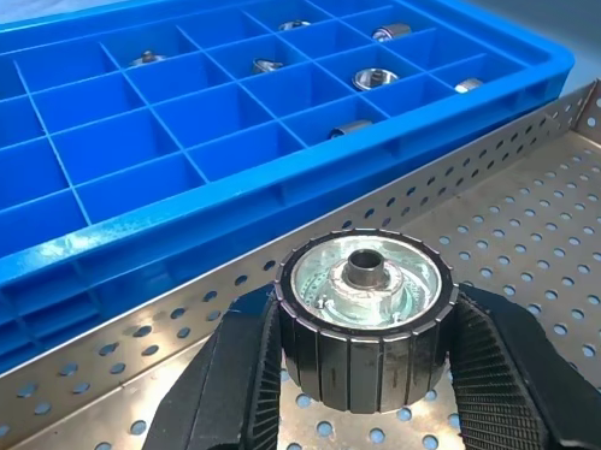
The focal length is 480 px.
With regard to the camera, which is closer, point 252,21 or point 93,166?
point 93,166

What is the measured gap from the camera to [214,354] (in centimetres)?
7.1

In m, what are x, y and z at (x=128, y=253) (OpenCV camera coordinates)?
(-0.069, 0.011, 0.193)

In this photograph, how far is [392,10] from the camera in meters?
0.40

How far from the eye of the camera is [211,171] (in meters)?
0.27

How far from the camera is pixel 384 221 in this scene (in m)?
0.26

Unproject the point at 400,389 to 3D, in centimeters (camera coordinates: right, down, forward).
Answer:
(1.9, 3.1, 8.7)

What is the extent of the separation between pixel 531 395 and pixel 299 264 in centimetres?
5.2

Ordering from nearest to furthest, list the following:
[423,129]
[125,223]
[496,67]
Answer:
[125,223], [423,129], [496,67]

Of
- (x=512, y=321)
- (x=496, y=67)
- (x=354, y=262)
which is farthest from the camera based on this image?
(x=496, y=67)

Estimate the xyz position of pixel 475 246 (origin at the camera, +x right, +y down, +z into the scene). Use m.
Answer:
(0.098, 0.012, 0.263)

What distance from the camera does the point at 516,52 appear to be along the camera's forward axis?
1.073 ft

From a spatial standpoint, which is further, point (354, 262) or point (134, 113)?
point (134, 113)

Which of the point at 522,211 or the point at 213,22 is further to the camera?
the point at 213,22

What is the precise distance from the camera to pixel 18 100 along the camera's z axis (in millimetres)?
280

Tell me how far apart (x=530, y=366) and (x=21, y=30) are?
0.36 metres

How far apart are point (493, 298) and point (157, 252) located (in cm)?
15.2

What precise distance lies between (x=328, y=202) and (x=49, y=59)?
0.745 ft

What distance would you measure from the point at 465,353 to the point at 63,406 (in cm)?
16.9

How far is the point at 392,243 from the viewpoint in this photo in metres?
0.10

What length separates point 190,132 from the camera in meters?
0.30

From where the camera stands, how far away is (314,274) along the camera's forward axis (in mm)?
97

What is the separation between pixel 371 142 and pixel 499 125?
0.11m
